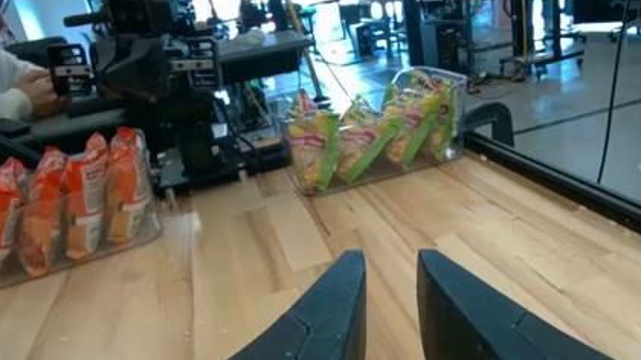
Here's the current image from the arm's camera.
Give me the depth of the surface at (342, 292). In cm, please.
8.2 cm.
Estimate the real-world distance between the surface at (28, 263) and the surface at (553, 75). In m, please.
5.038 m.
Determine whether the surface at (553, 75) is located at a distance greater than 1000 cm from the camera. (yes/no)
No.
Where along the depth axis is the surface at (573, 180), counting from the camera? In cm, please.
51.2 cm.
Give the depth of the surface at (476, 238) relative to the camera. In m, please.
0.469 m.
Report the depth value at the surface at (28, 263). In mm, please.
562 mm.
